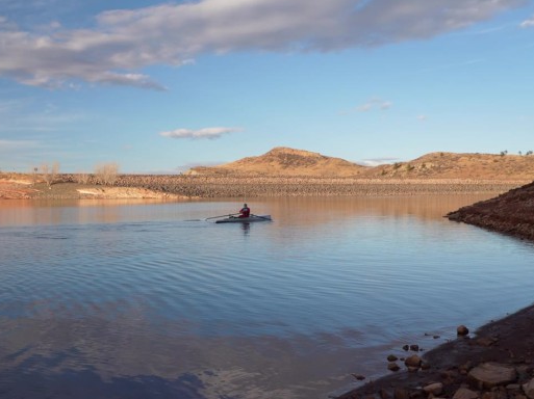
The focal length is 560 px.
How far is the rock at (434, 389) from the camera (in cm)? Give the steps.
Opposite edges: (422, 390), (443, 386)
Real span: about 29.7 cm
Span in the image = sqrt((443 - 422)^2 + (390 - 386)^2) = 21 px
Depth = focal length * real span / span in the image = 560 * 29.7 / 21 = 792.0 cm
